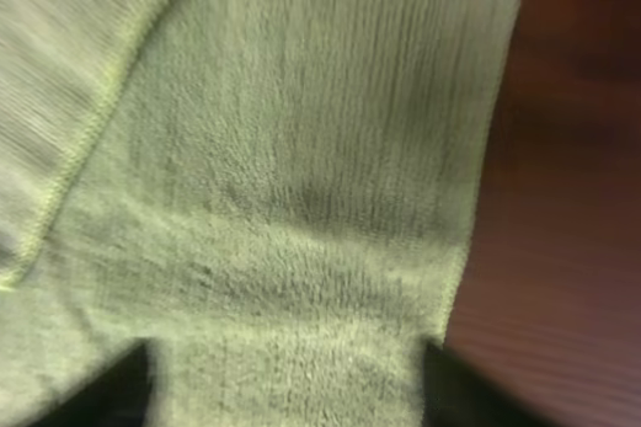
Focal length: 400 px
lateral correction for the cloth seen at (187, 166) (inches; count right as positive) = -1.5
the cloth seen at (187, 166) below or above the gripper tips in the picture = above
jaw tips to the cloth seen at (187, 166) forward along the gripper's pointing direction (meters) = 0.082
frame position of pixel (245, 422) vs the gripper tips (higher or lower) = lower
